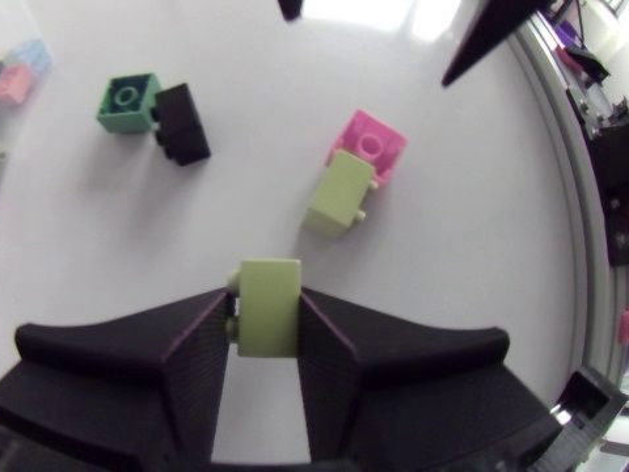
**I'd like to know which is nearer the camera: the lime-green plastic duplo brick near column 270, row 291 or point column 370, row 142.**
lime-green plastic duplo brick near column 270, row 291

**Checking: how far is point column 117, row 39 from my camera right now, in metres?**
0.161

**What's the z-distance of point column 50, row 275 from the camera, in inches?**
4.8

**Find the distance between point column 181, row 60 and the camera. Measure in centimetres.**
16.4

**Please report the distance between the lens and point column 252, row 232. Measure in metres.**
0.147

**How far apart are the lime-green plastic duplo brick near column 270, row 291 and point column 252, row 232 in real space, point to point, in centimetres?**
5.9

